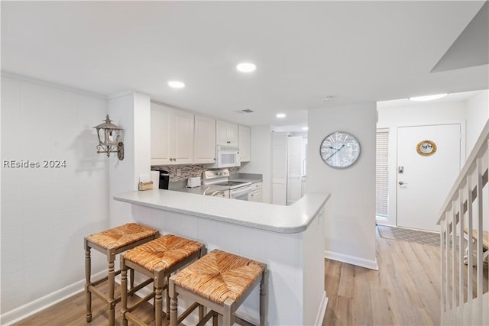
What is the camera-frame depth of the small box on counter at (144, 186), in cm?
227.0
